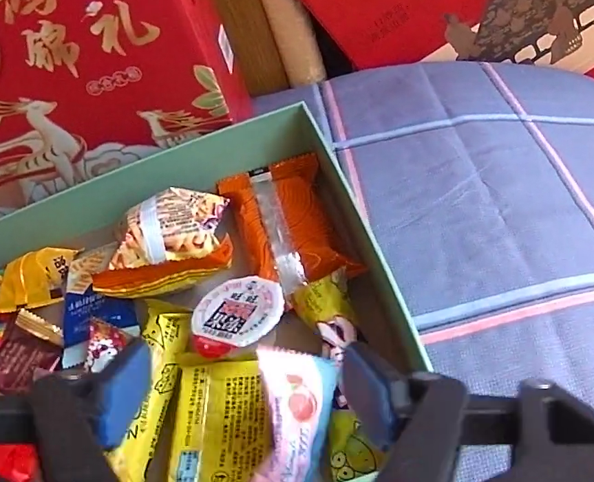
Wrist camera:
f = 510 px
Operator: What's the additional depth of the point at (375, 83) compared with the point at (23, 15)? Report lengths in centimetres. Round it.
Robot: 17 centimeters.
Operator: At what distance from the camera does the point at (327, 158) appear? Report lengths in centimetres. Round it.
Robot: 30 centimeters.
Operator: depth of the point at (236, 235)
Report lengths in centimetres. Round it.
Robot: 33 centimeters.
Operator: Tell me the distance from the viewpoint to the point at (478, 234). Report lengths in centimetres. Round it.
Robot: 30 centimeters.
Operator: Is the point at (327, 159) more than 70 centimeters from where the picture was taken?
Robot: No.
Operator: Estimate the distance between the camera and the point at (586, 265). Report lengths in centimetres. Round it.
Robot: 27 centimeters.
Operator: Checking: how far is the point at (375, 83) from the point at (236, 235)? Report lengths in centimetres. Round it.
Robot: 19 centimeters.
